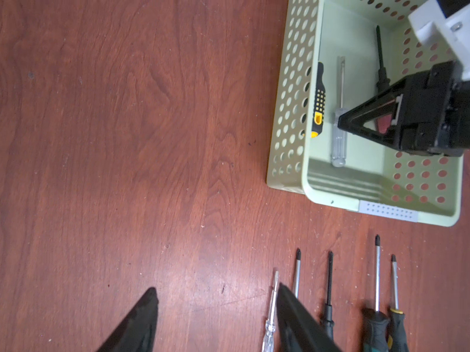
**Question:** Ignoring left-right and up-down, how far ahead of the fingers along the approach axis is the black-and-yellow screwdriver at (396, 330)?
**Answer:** To be level with the black-and-yellow screwdriver at (396, 330), the gripper must still advance 9 cm.

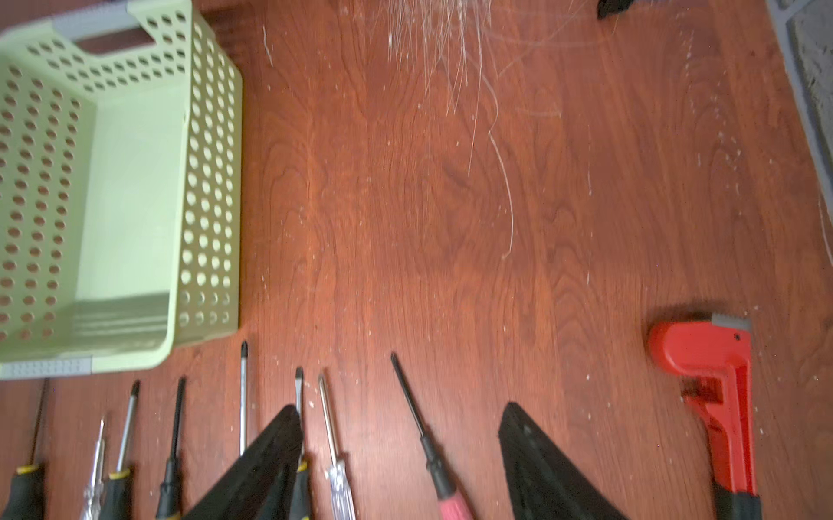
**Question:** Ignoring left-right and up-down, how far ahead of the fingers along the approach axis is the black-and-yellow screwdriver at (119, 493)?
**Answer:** To be level with the black-and-yellow screwdriver at (119, 493), the gripper must still advance 8 cm.

